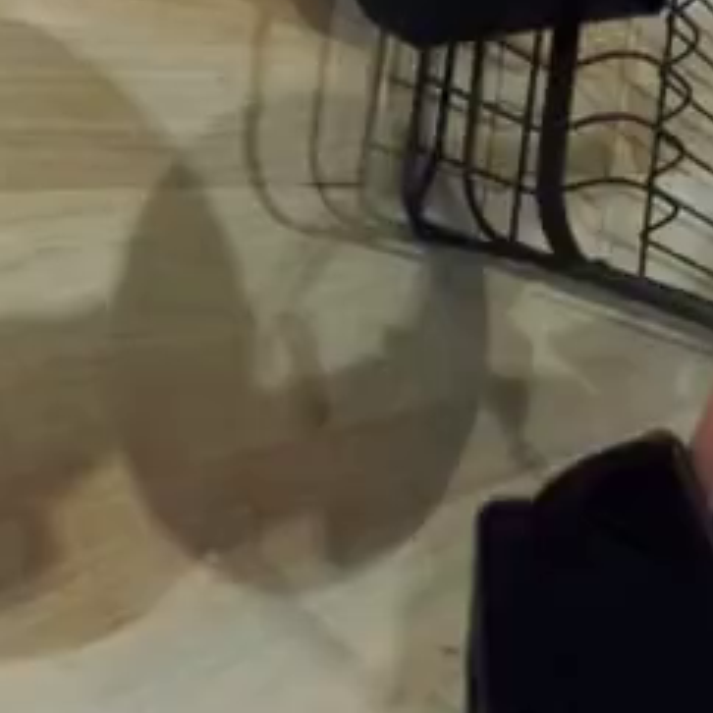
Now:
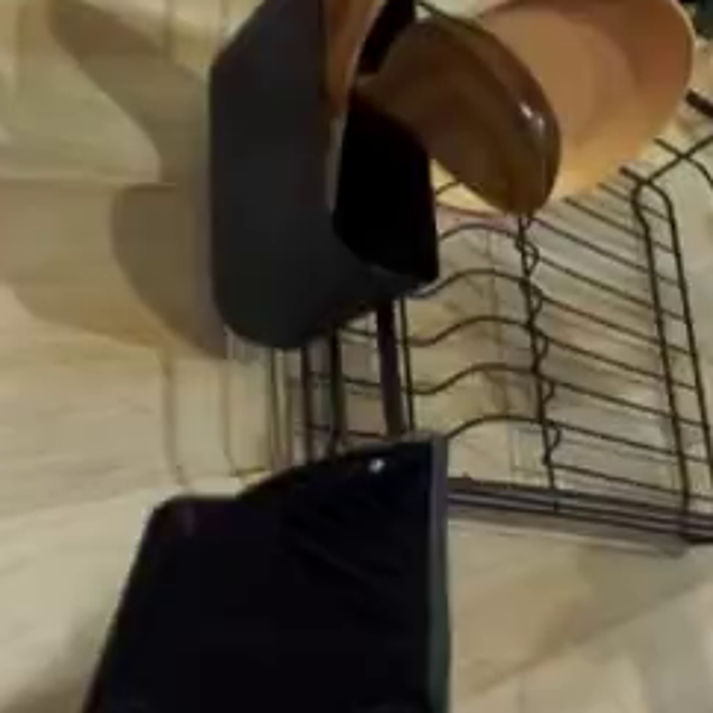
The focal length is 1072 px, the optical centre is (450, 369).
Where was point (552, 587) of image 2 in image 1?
[612, 376]
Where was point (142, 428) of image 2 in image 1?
[222, 106]
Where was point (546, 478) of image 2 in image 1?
[637, 255]
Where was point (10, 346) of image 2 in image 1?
out of view
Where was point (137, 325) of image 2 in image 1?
out of view
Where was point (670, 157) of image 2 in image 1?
out of view
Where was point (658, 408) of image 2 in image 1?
out of view
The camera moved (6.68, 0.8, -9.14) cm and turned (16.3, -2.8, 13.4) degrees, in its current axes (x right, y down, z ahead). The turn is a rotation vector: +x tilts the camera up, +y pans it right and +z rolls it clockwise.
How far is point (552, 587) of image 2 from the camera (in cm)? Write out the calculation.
In image 1: (612, 376)
Lens distortion: small
Without the rotation = (612, 376) rotated by (-16.3, 2.8, -13.4) degrees = (707, 642)
Shift in x = 707 - 552 = 155 px
Pixels from centre = 707 - 450 = 257 px
Depth = (focal length * move right - pixels from centre * move ahead) / shift = (1072 * 6.68 - 257 * (-9.14)) / 155 = (7160.96 - (-2348.98)) / 155 = 9509.94 / 155 = 61.4 cm
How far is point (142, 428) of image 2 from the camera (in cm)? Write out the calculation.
In image 1: (222, 106)
Lens distortion: small
Without the rotation = (222, 106) rotated by (-16.3, 2.8, -13.4) degrees = (263, 466)
Shift in x = 263 - 142 = 121 px
Pixels from centre = 263 - 450 = -187 px
Depth = (focal length * move right - pixels from centre * move ahead) / shift = (1072 * 6.68 - (-187) * (-9.14)) / 121 = (7160.96 - 1709.18) / 121 = 5451.78 / 121 = 45.1 cm
